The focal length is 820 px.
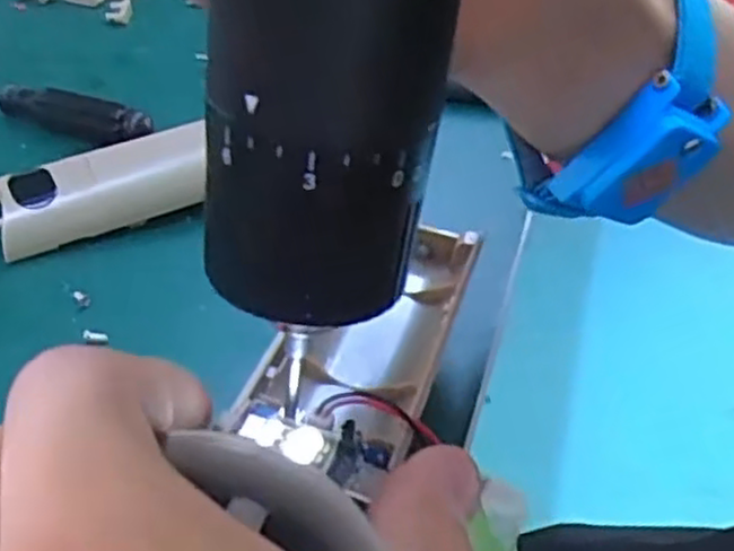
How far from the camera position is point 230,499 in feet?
0.415

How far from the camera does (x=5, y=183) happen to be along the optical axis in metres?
0.239

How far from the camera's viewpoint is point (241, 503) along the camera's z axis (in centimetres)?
12.6

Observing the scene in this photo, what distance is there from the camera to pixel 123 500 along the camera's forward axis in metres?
0.082

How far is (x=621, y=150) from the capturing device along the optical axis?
7.70 inches

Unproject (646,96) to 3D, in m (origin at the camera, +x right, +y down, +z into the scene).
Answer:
(0.064, -0.042, 0.192)

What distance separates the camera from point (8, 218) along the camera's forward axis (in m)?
0.229

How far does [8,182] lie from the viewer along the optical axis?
0.784ft

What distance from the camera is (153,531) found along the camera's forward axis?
3.07 inches

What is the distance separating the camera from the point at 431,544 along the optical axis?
5.10 inches
